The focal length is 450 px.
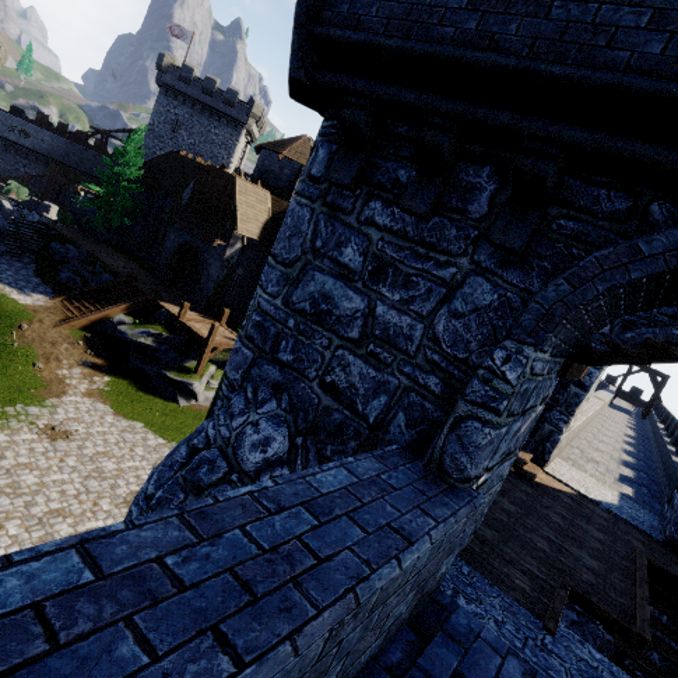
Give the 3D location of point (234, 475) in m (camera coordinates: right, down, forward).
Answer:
(-1.11, 1.50, 4.98)

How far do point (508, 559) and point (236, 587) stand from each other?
5.31 meters

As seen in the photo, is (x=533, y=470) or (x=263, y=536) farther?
(x=533, y=470)

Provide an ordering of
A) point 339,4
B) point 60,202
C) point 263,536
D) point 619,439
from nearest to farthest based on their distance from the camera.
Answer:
1. point 263,536
2. point 339,4
3. point 619,439
4. point 60,202

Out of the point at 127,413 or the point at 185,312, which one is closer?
the point at 127,413

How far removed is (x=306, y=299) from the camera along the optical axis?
206 inches

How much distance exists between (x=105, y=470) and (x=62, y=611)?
64.2 feet

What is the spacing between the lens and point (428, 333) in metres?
4.31

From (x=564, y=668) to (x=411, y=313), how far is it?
4.06 m

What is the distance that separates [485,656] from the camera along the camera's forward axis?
3.56 m

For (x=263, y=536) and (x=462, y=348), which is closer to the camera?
(x=263, y=536)

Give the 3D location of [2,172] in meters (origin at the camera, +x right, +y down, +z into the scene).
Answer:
(-38.14, -18.96, 55.74)

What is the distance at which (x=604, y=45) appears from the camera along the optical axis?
315 cm

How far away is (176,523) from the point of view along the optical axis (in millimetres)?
2238

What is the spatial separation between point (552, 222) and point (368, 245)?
1.86 metres

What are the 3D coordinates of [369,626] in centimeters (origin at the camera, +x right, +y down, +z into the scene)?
(19, 170, 260)

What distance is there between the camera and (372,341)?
4674 mm

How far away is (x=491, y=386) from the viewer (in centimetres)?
372

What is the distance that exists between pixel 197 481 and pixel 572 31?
214 inches

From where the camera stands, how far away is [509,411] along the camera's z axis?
387 centimetres

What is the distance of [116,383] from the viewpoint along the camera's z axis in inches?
993

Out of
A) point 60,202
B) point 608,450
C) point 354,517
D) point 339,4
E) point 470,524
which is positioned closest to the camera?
point 354,517

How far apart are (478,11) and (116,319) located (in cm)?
2723
